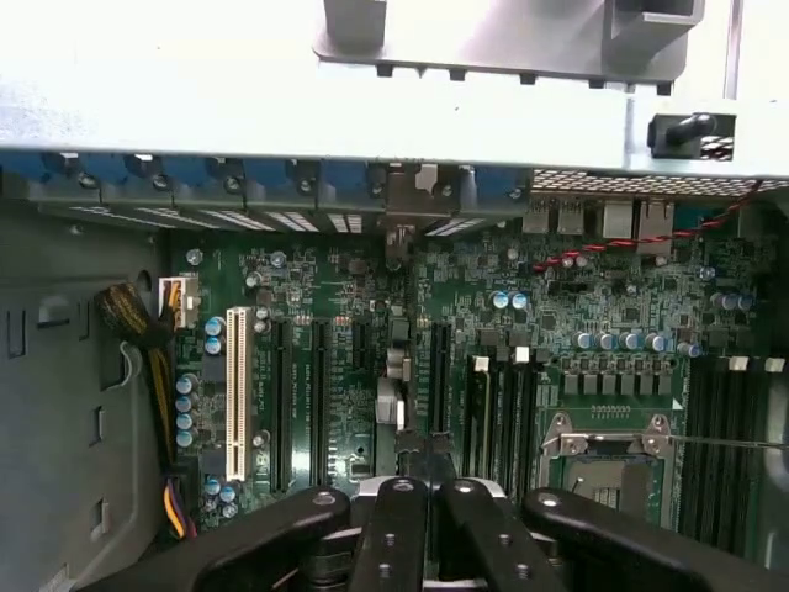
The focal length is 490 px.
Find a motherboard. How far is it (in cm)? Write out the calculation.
Pixel: (546, 375)
Edge pixels: (177, 375), (693, 376)
Apparent span = √((693 − 177)² + (376 − 375)²) = 516 px
Physical span ≈ 27.4 cm
Distance = focal length × physical span ÷ apparent span = 490 × 27.4 ÷ 516 = 26.0 cm
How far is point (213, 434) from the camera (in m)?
0.248
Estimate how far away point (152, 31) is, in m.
0.250
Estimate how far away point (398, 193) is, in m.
0.140
